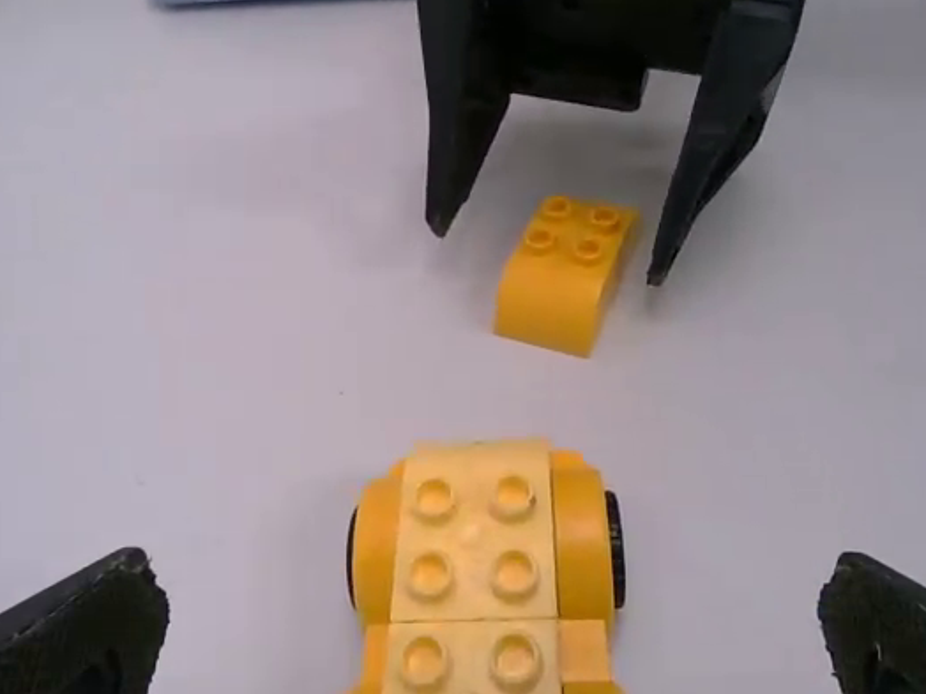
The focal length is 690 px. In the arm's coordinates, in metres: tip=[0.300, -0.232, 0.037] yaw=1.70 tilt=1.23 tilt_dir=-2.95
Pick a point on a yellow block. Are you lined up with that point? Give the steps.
Yellow block: at (472, 687)
Spot straight below the gripper: (521, 675)
Offset right in the picture ≈ -0.009 m
Offset up in the picture ≈ -0.002 m
Picture right, in the arm's axes = (cos(yaw), sin(yaw)) = (cos(1.70), sin(1.70)) = (-0.129, 0.992)
Picture up, in the arm's axes = (-sin(yaw), cos(yaw)) = (-0.992, -0.129)
Move = offset right × picture right + offset up × picture up = -0.009 × (-0.129, 0.992) + (-0.002) × (-0.992, -0.129) = (0.003, -0.009) m
Goal = tip + move = (0.300, -0.232) + (0.003, -0.009) = (0.303, -0.241) m
Distance to move = √(0.003² + (-0.009)²) = 0.009 m
Lined up (within 0.02 m)? 0.009 < 0.02, so yes
